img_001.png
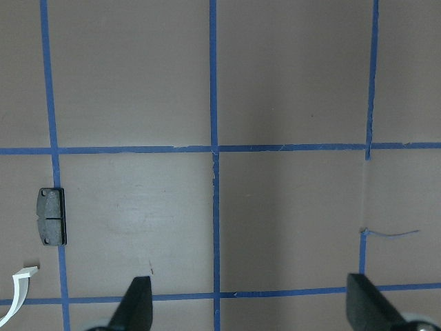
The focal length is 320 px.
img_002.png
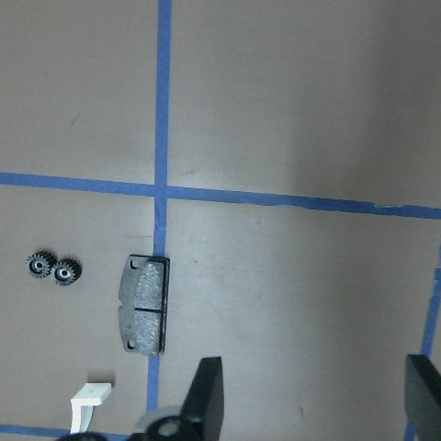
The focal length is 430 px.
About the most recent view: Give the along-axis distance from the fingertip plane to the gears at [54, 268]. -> 0.196 meters
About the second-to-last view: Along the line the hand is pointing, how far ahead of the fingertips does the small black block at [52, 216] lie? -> 0.315 meters
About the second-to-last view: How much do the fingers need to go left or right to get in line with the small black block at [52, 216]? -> Left: 0.271 meters
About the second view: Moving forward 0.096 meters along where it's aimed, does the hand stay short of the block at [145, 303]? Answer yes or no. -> Yes
